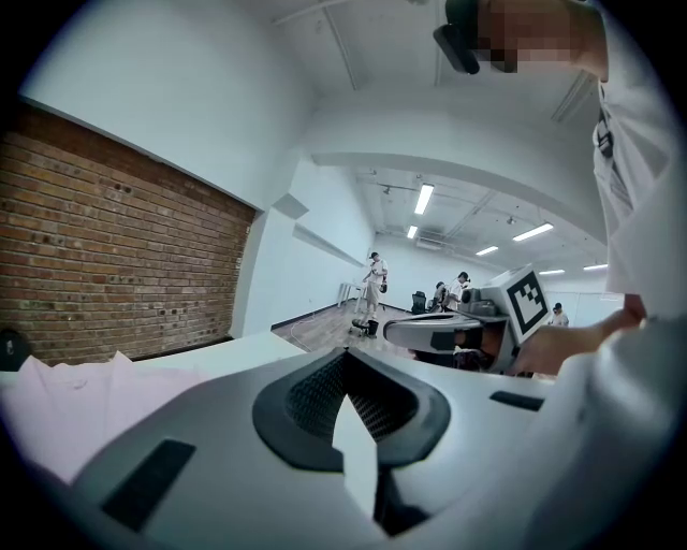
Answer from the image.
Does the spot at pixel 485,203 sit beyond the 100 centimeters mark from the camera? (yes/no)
yes
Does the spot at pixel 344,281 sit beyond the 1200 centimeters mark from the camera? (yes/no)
no
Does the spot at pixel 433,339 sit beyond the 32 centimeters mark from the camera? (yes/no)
no
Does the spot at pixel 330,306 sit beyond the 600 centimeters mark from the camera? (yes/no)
no
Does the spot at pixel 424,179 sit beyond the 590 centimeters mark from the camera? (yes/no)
no
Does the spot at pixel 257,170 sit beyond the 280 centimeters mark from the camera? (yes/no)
no
